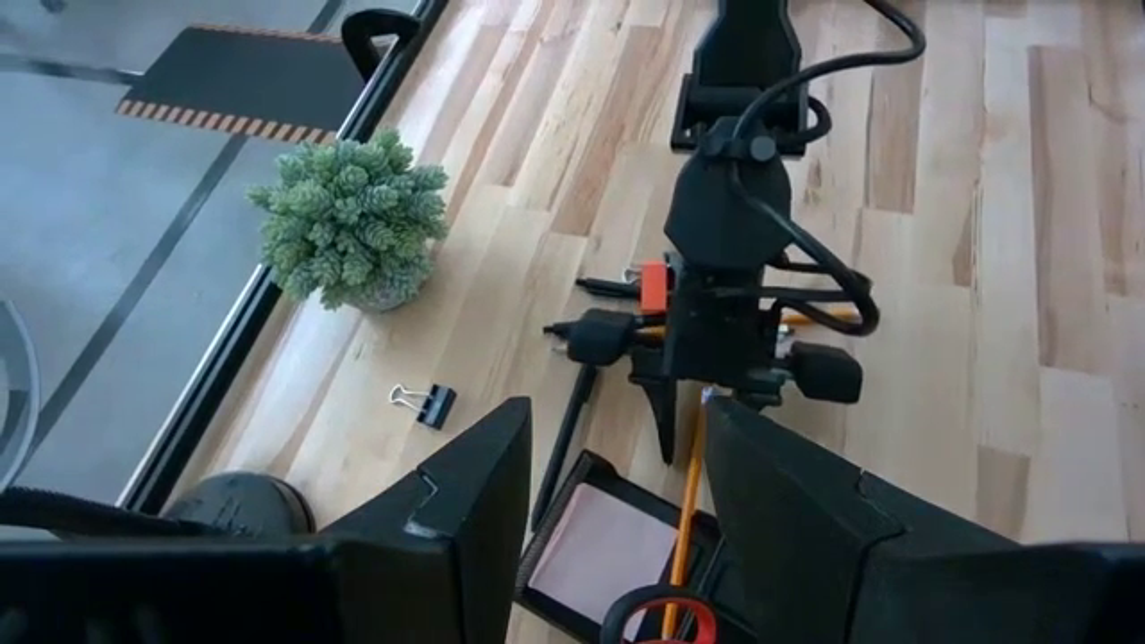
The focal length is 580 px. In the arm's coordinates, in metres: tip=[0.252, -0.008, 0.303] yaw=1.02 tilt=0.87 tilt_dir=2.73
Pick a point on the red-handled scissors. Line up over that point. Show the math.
Red-handled scissors: at (657, 596)
Where the gripper would land: (671, 581)
Offset right in the image ~ -0.004 m
Offset up in the image ~ -0.017 m
Image right, in the arm's axes = (cos(yaw), sin(yaw)) = (cos(1.02), sin(1.02)) = (0.523, 0.852)
Image up, in the arm's axes = (-sin(yaw), cos(yaw)) = (-0.852, 0.523)
Move = offset right * image right + offset up * image up = -0.004 * (0.523, 0.852) + (-0.017) * (-0.852, 0.523) = (0.012, -0.012) m
New position = tip + move = (0.252, -0.008) + (0.012, -0.012) = (0.264, -0.020) m
Length of the move = sqrt(0.012**2 + (-0.012)**2) = 0.017 m
Lined up before moving (within 0.02 m)? 0.017 < 0.02, so yes
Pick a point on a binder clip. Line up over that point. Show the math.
Binder clip: at (435, 405)
Where the gripper would land: (671, 581)
Offset right in the image ~ -0.175 m
Offset up in the image ~ 0.133 m
Image right, in the arm's axes = (cos(yaw), sin(yaw)) = (cos(1.02), sin(1.02)) = (0.523, 0.852)
Image up, in the arm's axes = (-sin(yaw), cos(yaw)) = (-0.852, 0.523)
Move = offset right * image right + offset up * image up = -0.175 * (0.523, 0.852) + 0.133 * (-0.852, 0.523) = (-0.205, -0.080) m
New position = tip + move = (0.252, -0.008) + (-0.205, -0.080) = (0.047, -0.088) m
Length of the move = sqrt((-0.205)**2 + (-0.080)**2) = 0.220 m
Lined up before moving (within 0.02 m)? 0.220 >= 0.02, so no
